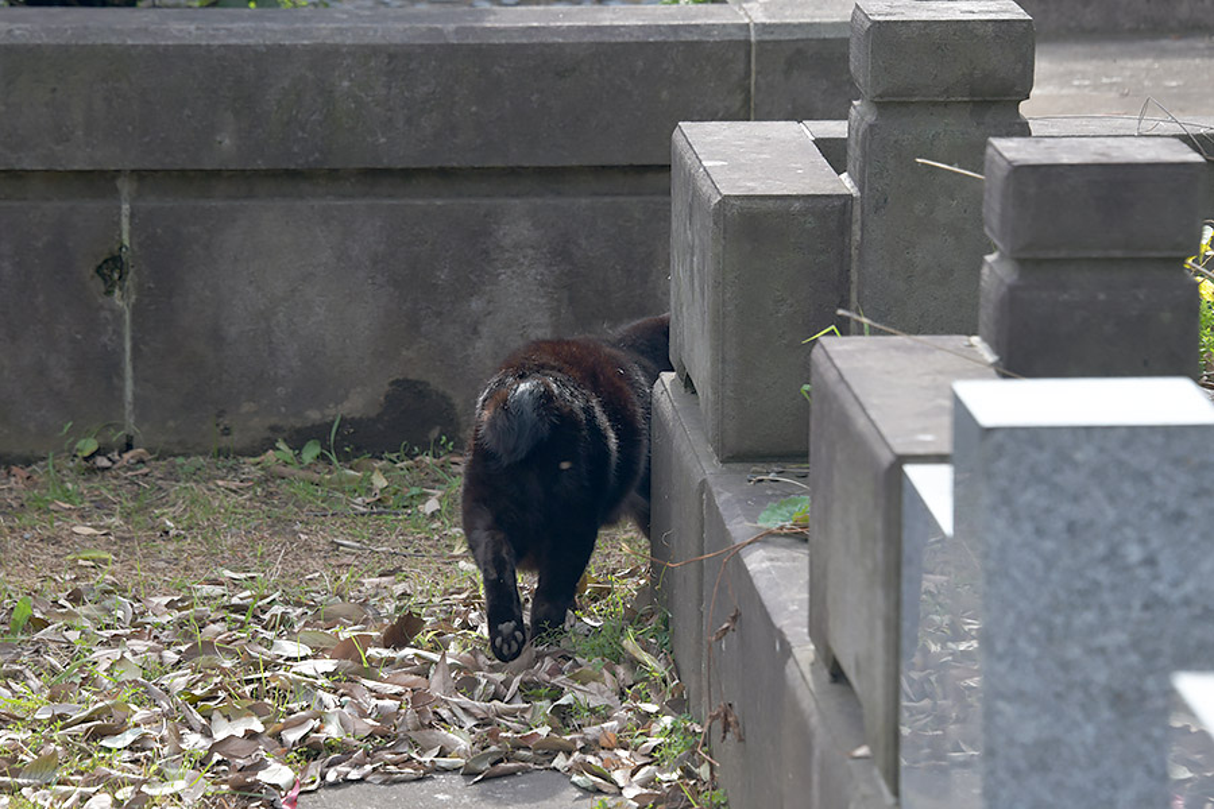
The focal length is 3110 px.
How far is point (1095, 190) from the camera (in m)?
4.58
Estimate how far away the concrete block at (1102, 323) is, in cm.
473.8
